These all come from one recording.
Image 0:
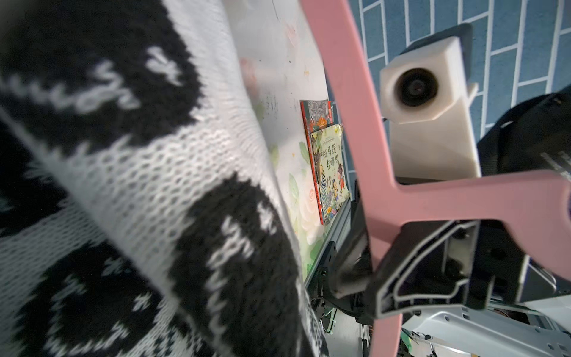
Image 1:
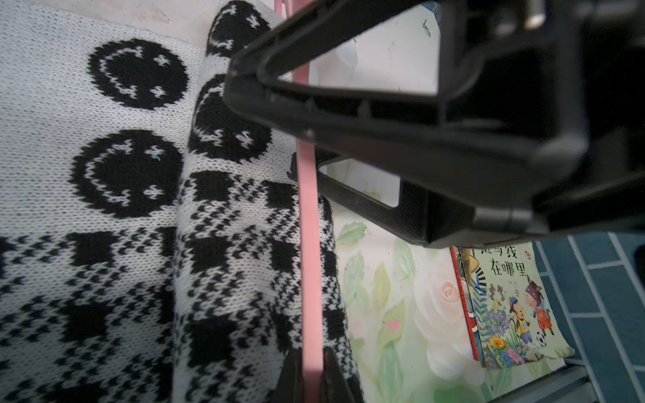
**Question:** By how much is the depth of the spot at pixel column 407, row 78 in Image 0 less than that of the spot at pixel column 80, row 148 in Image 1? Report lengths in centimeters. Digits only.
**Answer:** 4

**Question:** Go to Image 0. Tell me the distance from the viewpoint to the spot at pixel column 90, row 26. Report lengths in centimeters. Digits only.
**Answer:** 5

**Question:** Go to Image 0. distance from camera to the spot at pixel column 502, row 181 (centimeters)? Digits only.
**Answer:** 8

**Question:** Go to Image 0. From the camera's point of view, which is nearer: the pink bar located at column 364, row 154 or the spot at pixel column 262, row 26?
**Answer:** pink bar located at column 364, row 154

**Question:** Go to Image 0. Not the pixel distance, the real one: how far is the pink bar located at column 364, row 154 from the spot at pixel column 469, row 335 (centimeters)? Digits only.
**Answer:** 34

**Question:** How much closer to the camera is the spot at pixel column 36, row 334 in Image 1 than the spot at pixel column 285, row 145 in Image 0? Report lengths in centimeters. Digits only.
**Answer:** 20

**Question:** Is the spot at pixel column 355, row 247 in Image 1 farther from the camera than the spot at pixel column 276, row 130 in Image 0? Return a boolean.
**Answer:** false

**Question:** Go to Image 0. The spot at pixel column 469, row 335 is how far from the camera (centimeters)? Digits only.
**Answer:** 27

